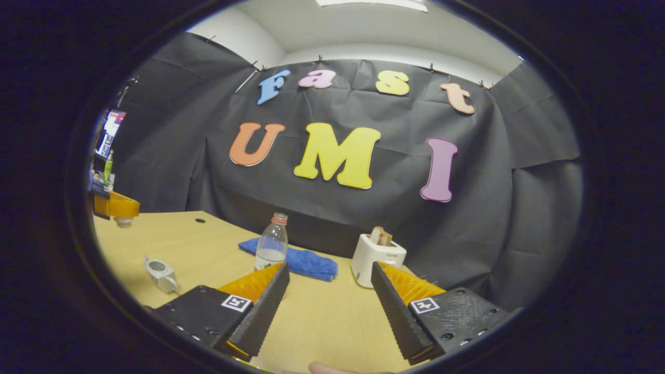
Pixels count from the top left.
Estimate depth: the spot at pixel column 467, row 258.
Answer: approx. 52.0cm
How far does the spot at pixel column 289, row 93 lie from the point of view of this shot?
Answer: approx. 88.5cm
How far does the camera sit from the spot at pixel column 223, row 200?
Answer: approx. 82.7cm
